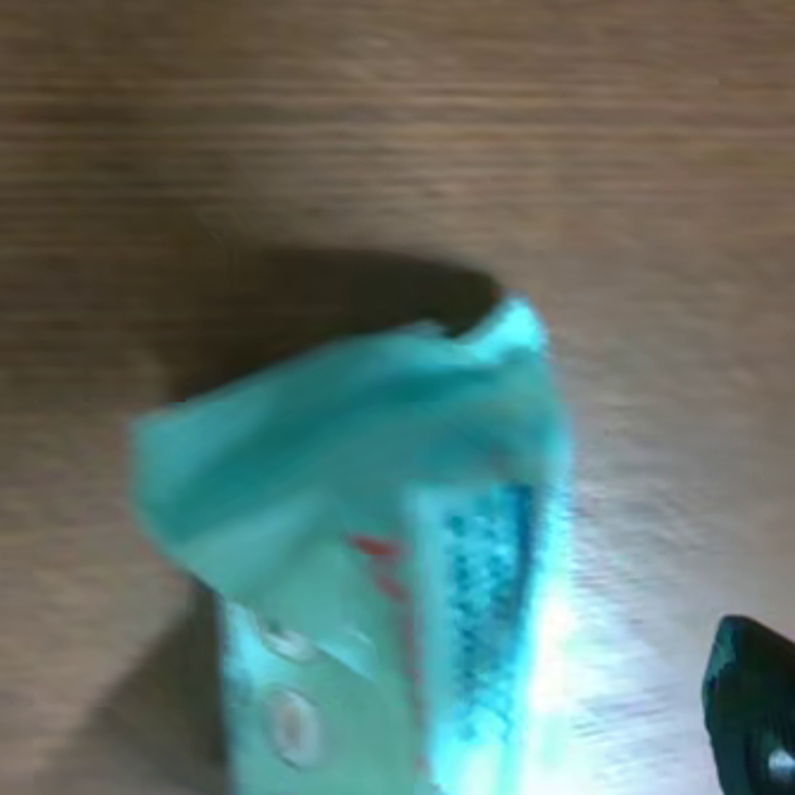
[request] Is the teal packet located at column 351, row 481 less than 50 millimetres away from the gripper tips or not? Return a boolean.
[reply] True
